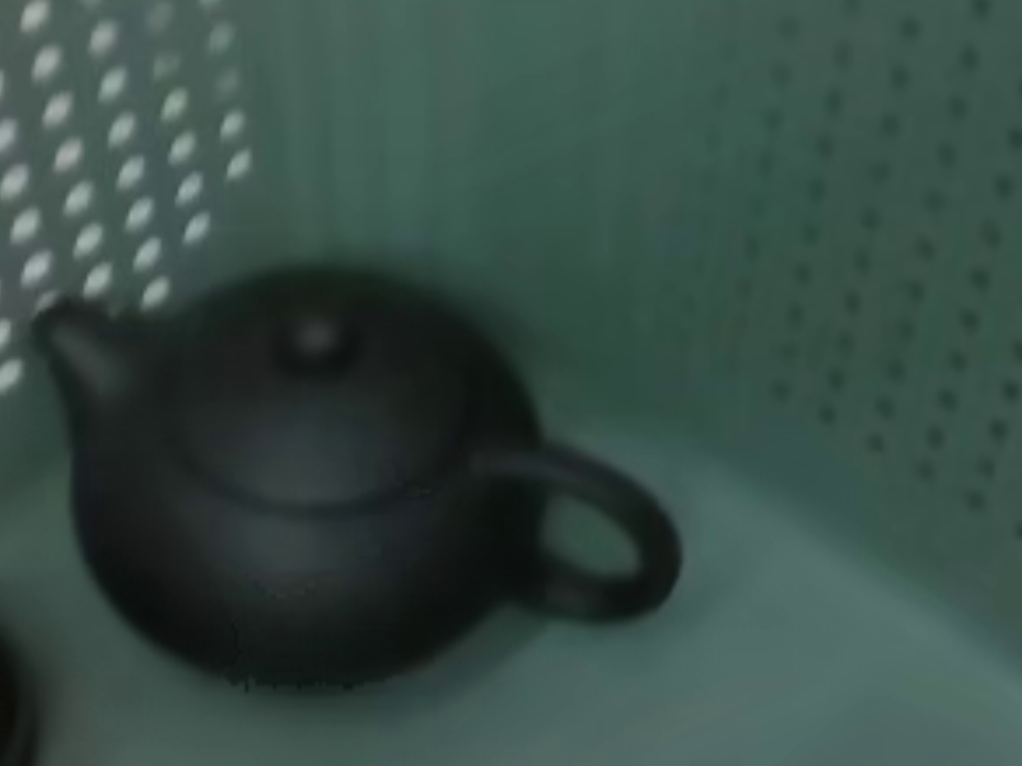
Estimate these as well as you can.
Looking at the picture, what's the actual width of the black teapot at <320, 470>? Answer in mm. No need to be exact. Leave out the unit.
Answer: 84
